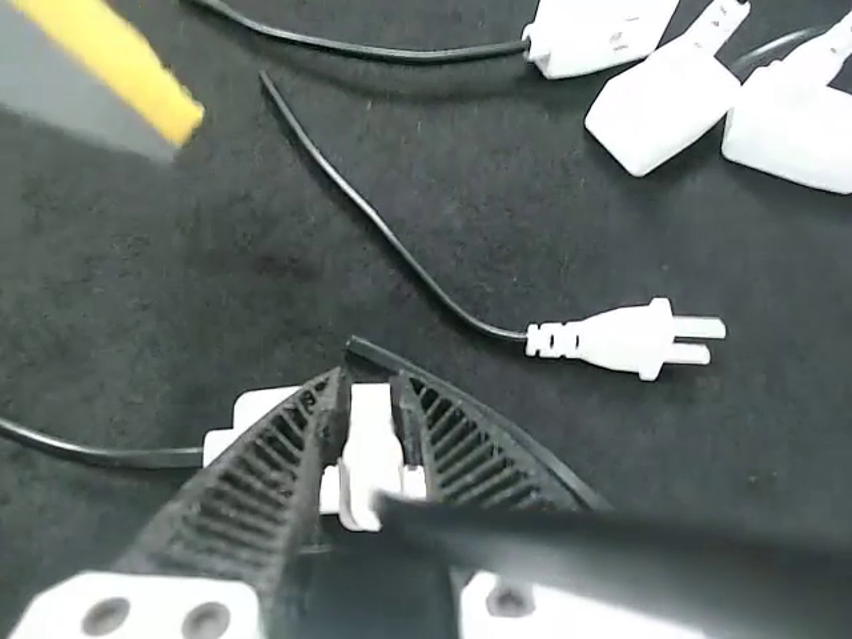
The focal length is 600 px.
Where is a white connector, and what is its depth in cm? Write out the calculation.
Pixel: (631, 338)
Edge pixels: (619, 309), (632, 371)
Span in pixels = sqrt((632 - 619)^2 + (371 - 309)^2) = 63 px
Actual span: about 1.9 cm
Distance = focal length * actual span / span in pixels = 600 * 1.9 / 63 = 18.1 cm
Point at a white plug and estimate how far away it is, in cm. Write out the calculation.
Pixel: (652, 112)
Edge pixels: (656, 51), (713, 125)
Span in pixels = sqrt((713 - 656)^2 + (125 - 51)^2) = 93 px
Actual span: about 3.3 cm
Distance = focal length * actual span / span in pixels = 600 * 3.3 / 93 = 21.3 cm
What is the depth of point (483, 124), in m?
0.211
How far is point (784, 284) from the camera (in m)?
0.200
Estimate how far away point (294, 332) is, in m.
0.172
